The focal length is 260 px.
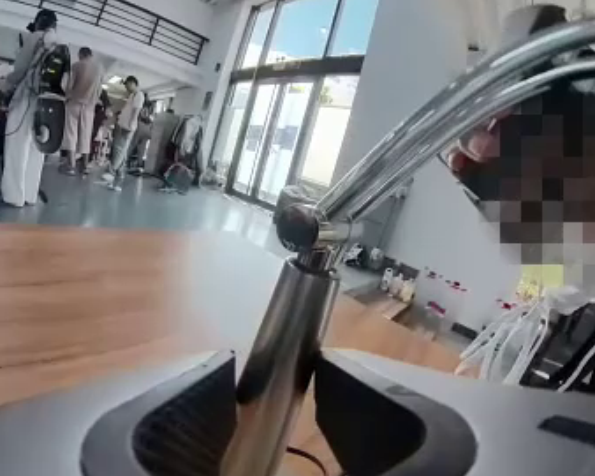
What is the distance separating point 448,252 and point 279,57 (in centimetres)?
475.2

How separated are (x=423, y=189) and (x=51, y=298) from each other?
10.415 feet

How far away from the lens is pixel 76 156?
330.5 centimetres

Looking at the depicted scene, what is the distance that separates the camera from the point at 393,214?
2.998 meters

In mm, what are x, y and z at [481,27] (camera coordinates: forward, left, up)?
(1892, -1847, 2012)

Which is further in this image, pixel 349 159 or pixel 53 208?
pixel 349 159

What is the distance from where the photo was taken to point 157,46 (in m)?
4.866

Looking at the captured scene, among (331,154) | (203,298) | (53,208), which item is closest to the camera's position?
(203,298)

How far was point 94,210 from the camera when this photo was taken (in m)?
2.142

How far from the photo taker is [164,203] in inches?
130.67

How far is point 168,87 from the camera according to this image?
5987 mm

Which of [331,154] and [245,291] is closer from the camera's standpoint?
[245,291]

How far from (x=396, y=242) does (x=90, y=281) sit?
3042 millimetres

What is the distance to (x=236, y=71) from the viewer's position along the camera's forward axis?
5.402 m

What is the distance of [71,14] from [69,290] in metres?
6.815

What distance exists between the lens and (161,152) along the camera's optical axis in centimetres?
580.2

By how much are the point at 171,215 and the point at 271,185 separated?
2298mm

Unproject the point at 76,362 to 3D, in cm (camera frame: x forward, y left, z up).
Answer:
(25.6, 27.2, -16.1)

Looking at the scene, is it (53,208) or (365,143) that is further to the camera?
(365,143)

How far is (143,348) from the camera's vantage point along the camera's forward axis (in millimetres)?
332

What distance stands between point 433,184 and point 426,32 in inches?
77.38

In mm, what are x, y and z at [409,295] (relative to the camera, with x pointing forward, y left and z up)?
(2474, -1079, -557)

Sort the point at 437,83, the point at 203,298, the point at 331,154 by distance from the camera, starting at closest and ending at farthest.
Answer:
the point at 203,298 → the point at 437,83 → the point at 331,154
